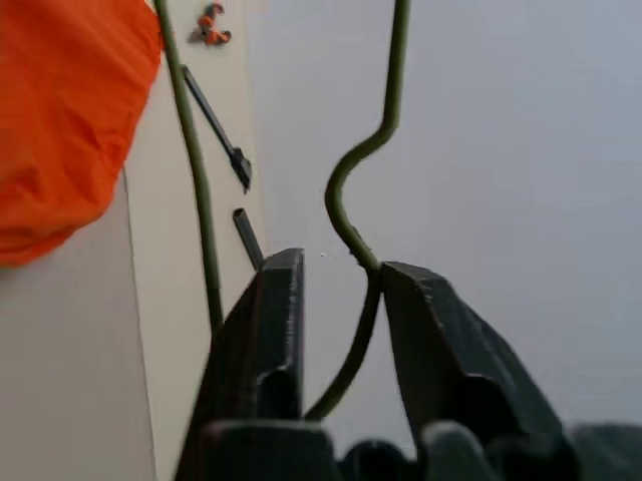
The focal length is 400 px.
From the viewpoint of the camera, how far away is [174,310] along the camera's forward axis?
1.332ft

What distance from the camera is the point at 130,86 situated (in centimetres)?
31.4

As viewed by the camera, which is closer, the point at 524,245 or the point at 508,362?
the point at 508,362

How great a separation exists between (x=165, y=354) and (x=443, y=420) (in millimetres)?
368

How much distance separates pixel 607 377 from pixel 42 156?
0.696 meters

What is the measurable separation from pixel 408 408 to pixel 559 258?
59.8 centimetres

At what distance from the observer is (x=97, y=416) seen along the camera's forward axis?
0.293 m

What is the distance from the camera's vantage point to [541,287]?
0.581m

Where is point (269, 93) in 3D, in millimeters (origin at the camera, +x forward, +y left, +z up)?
(699, 83, 252)

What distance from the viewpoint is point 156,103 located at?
1.386 ft

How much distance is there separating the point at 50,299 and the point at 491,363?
0.295 metres

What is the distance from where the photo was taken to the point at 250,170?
676mm

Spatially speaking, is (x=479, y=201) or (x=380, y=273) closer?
(x=380, y=273)

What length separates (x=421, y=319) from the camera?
0.243ft

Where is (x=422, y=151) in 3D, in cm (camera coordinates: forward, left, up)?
(63.7, -17.1, 13.6)

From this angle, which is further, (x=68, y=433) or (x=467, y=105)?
(x=467, y=105)

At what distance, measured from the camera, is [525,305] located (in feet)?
1.919

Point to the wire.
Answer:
(358, 255)
